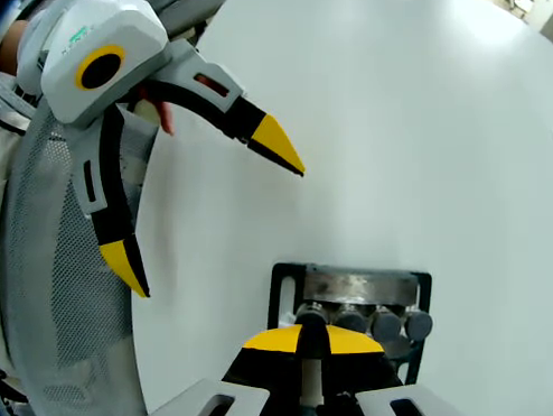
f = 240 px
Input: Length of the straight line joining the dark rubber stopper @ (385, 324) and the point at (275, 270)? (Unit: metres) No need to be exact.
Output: about 0.10m
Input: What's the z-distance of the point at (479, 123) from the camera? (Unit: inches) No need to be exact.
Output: about 8in
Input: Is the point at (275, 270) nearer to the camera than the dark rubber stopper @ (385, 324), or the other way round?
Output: the dark rubber stopper @ (385, 324)
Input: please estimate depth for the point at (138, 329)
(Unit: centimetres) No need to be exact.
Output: about 21cm
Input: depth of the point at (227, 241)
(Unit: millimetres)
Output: about 212mm
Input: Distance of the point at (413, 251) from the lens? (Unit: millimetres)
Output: about 181mm
